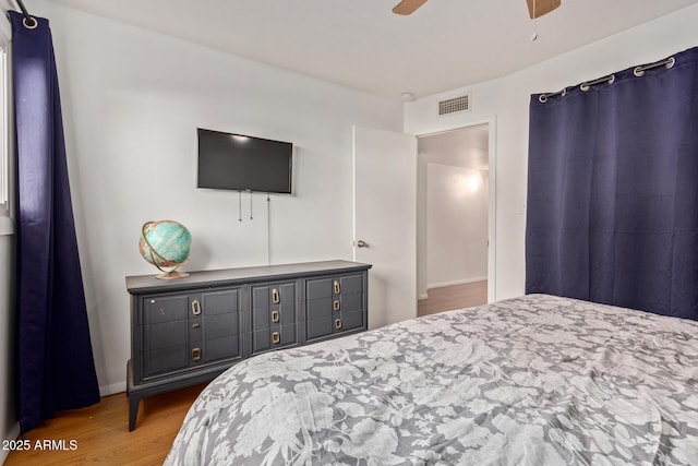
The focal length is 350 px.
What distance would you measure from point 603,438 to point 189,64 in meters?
3.04

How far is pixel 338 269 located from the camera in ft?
9.11

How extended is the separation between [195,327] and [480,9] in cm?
261

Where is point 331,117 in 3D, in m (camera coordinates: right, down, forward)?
(-0.17, -1.10, 3.34)

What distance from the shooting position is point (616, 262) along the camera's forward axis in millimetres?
2369

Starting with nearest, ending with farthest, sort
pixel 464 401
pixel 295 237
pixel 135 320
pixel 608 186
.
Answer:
1. pixel 464 401
2. pixel 135 320
3. pixel 608 186
4. pixel 295 237

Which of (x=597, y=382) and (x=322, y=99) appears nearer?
(x=597, y=382)

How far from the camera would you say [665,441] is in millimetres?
750

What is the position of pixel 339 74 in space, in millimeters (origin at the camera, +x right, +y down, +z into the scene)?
(-83, -1409, 3133)

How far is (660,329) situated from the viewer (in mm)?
1522

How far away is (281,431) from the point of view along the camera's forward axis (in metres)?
0.77

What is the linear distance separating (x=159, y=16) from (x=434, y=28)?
1798mm

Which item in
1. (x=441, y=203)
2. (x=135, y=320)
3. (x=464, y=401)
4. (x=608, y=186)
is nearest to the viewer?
(x=464, y=401)

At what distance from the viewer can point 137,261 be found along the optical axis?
243cm

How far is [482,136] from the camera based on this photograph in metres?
4.68

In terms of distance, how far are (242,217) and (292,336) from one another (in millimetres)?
1030

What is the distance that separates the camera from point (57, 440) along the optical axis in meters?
1.88

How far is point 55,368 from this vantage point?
2.06 meters

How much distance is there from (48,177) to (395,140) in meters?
2.81

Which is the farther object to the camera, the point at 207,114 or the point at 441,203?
the point at 441,203

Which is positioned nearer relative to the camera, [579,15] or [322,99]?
[579,15]

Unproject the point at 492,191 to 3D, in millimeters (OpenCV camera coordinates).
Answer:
(1325, -383, 3248)

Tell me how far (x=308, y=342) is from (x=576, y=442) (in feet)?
6.80
